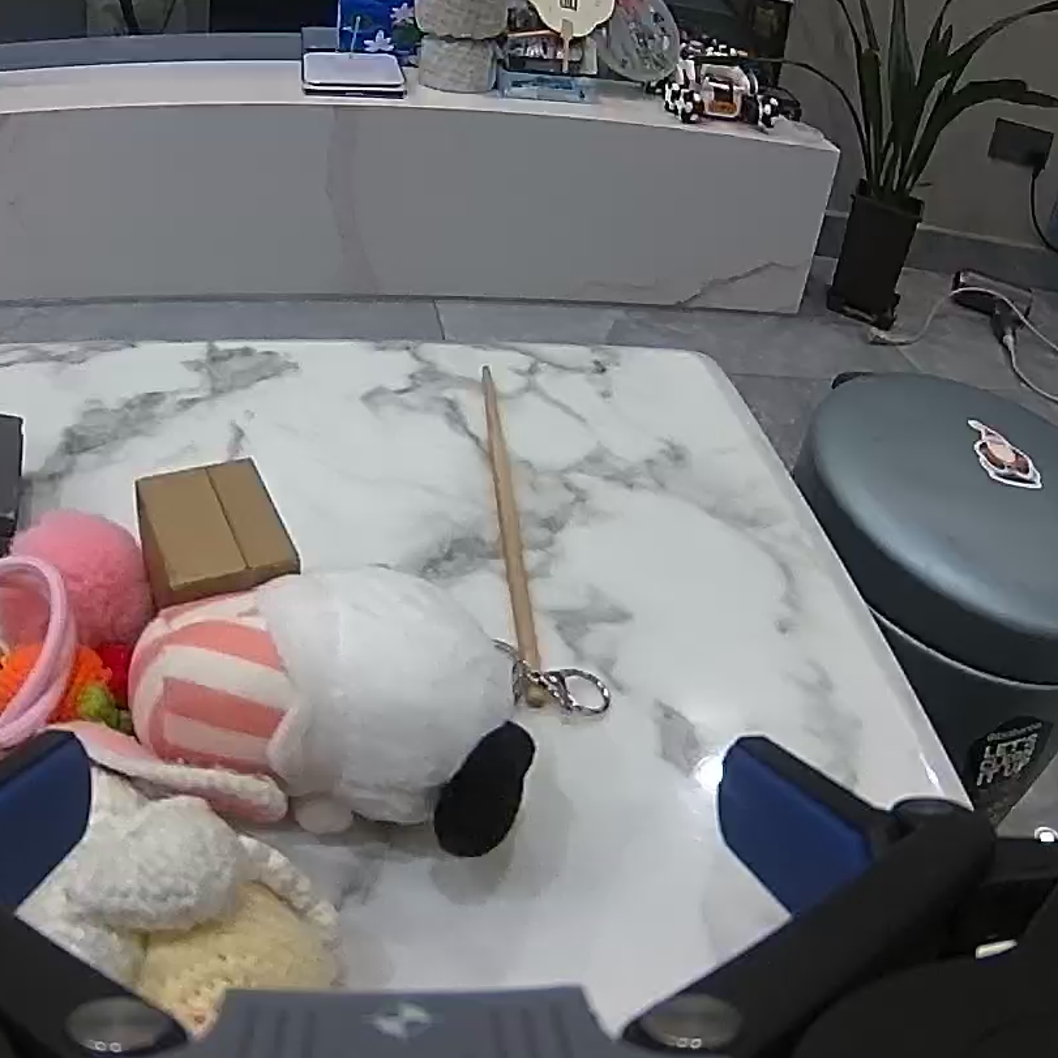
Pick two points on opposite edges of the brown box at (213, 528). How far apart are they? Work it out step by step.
Real size ≈ 4.6 cm
Edges: (142, 544), (277, 515)
Size in pixels = sqrt((277 - 142)^2 + (544 - 515)^2) = 138 px
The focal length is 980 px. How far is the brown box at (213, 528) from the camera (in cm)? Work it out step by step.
Depth = focal length * real size / size in pixels = 980 * 4.6 / 138 = 32.7 cm
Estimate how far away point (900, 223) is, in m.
1.44
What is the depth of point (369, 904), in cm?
27.7
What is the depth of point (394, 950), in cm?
26.5
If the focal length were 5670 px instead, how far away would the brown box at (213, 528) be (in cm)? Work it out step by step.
Depth = focal length * real size / size in pixels = 5670 * 4.6 / 138 = 189.0 cm
